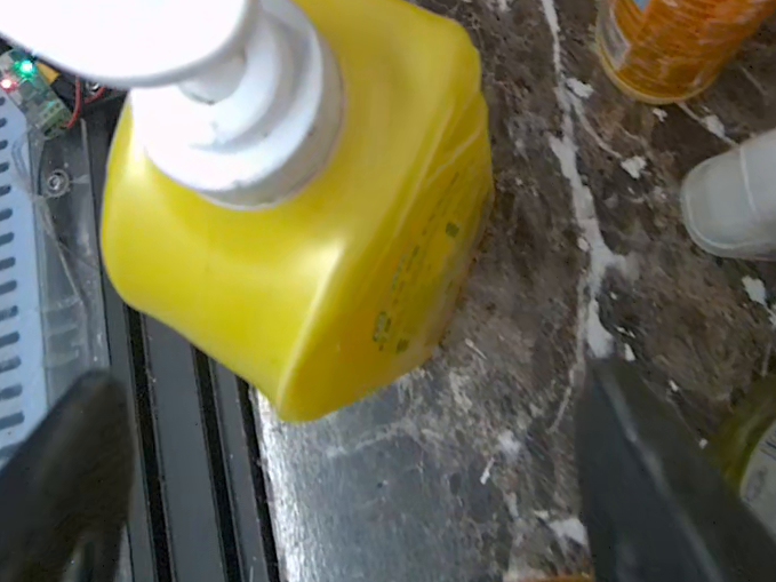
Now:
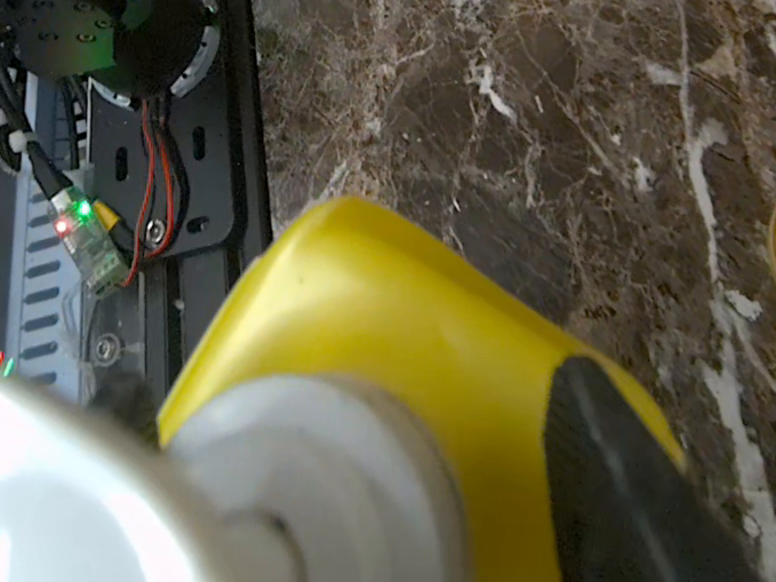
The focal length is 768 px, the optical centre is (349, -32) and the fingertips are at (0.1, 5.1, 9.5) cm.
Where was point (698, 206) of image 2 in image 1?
[546, 18]
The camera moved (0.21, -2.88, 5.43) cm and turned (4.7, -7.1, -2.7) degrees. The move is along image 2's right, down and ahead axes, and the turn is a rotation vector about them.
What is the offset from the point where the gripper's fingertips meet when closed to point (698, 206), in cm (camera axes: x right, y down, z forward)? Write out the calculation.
Same point in image 1: (546, 18)
Lens distortion: small, but non-square pixels can throw off triangulation
Depth ~ 30.1 cm
Right of the camera ~ 13.7 cm
Down from the camera ~ 8.7 cm
From the fingertips = (right, down, depth) - fingertips = (13.7, 8.7, 30.1) - (0.1, 5.1, 9.5) = (13.6, 3.6, 20.6) cm
If I closed now, would that point be between the fingertips? no
